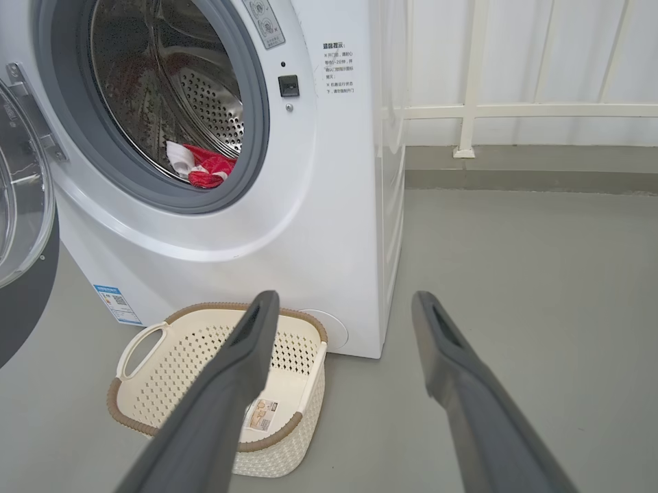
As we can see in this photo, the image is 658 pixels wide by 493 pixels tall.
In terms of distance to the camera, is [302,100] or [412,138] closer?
[302,100]

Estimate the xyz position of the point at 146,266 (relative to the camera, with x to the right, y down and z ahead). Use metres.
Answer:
(-0.323, 0.036, 0.596)

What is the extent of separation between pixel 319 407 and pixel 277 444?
0.127 m

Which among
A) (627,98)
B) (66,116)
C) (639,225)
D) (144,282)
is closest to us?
(66,116)

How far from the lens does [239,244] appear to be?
52.8cm

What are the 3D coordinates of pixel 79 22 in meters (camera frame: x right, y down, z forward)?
(-0.340, -0.305, 0.444)

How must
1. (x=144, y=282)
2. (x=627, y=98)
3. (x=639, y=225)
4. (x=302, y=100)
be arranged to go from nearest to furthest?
(x=302, y=100) → (x=144, y=282) → (x=639, y=225) → (x=627, y=98)

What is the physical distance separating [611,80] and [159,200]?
127.6cm

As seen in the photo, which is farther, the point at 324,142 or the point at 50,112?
the point at 50,112

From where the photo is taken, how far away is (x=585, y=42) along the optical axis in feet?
3.128

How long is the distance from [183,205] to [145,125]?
0.197m

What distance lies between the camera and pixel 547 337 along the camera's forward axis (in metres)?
0.607

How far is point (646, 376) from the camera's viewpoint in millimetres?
516

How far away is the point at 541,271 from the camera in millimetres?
757

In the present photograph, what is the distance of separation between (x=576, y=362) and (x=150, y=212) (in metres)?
0.748

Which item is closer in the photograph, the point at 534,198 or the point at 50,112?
the point at 50,112

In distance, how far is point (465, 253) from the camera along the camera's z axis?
84.4 centimetres

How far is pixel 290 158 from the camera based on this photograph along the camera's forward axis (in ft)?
1.385

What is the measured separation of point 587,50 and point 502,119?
296 mm

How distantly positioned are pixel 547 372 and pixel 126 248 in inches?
29.07

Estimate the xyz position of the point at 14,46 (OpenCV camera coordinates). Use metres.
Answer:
(-0.413, -0.262, 0.422)

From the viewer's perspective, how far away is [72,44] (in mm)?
448

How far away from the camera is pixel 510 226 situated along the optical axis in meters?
0.919
